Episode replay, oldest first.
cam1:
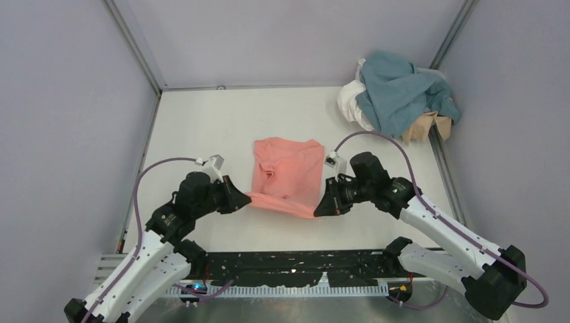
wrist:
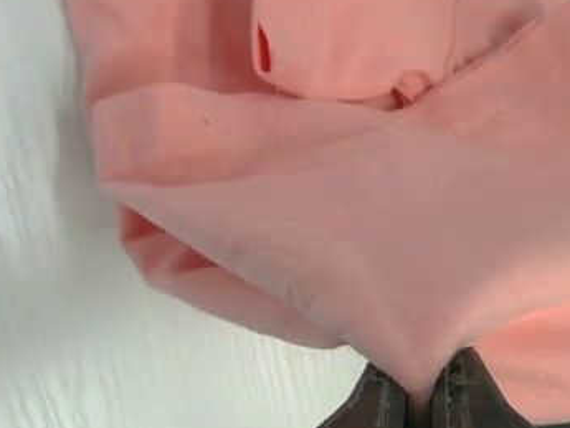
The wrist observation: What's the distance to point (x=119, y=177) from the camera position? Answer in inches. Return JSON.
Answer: {"result_in": 9.6}
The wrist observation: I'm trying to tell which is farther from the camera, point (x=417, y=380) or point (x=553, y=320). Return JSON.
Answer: {"result": "point (x=553, y=320)"}
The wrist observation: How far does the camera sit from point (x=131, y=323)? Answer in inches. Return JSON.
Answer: {"result_in": 10.5}
